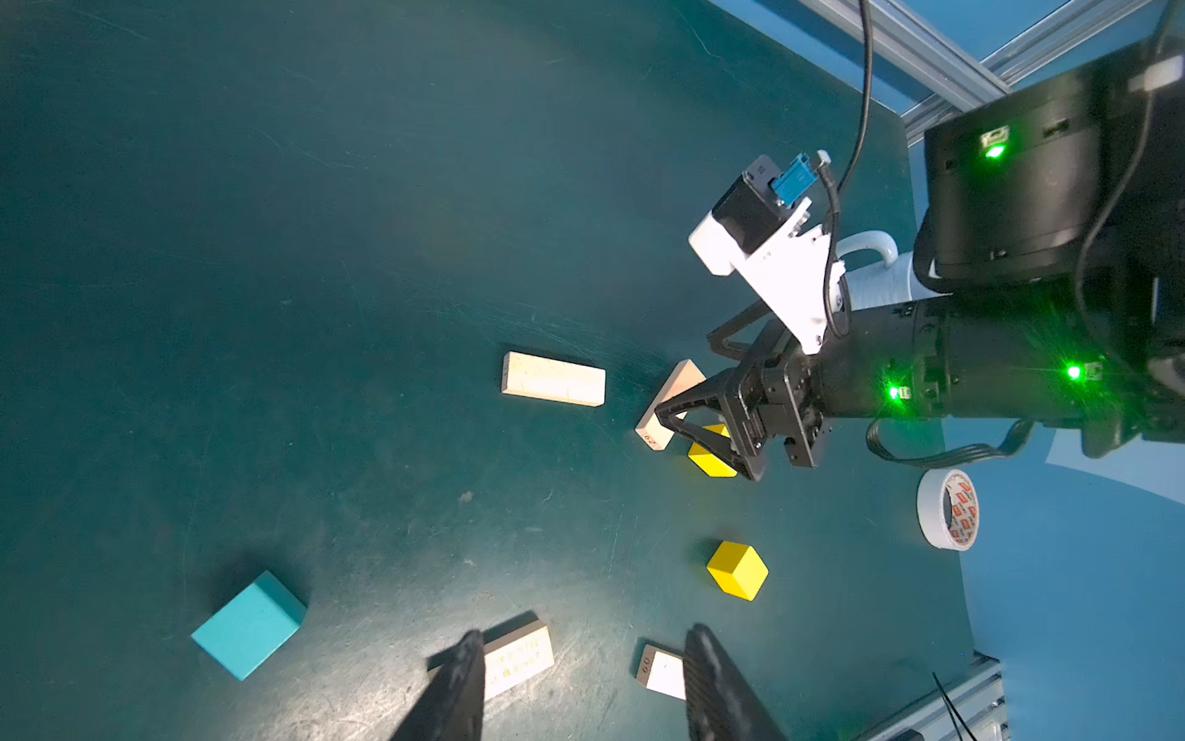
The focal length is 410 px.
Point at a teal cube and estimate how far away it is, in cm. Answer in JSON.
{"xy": [249, 628], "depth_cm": 19.4}
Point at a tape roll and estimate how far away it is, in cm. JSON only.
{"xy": [948, 502], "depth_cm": 51.6}
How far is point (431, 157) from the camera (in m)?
0.284
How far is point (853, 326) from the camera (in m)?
0.208
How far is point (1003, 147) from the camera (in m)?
0.146
